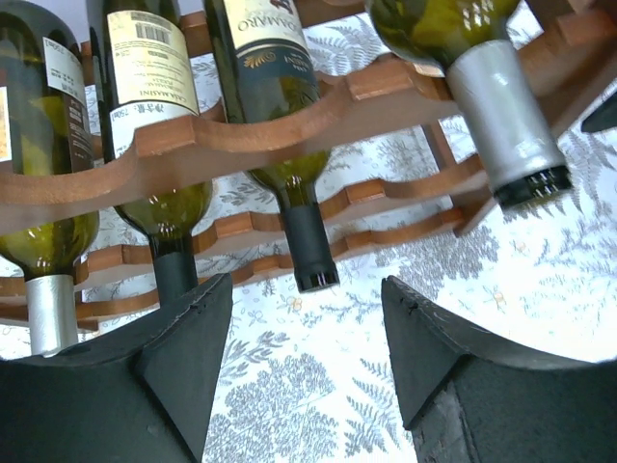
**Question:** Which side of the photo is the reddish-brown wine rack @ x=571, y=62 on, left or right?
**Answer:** right

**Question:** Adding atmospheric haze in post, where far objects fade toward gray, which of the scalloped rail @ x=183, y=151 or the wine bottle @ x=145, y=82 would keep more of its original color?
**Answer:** the scalloped rail

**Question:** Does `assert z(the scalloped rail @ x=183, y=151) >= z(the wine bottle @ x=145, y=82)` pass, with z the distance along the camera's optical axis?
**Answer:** no

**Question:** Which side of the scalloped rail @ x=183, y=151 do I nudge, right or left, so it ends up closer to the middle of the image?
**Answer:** left

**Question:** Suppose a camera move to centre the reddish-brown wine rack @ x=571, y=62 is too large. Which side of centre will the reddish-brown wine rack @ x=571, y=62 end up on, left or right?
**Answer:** left

